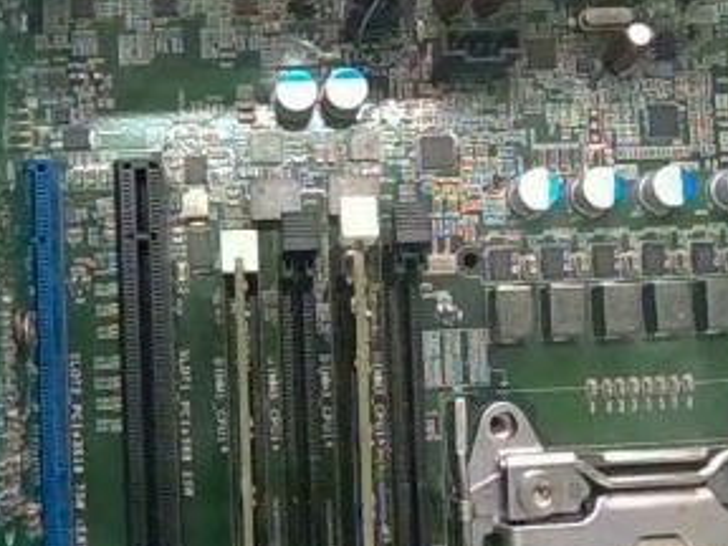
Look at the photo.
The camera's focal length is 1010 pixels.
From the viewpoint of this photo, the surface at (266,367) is 18.9 cm away.
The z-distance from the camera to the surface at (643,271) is 20.1 cm.
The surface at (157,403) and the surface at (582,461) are 8.1 cm apart.
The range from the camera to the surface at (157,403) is 18.7 cm.
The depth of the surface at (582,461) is 19.2 cm.
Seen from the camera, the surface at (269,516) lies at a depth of 18.7 cm.
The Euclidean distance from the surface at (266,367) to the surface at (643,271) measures 7.6 cm.
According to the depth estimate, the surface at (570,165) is 20.1 cm from the camera.
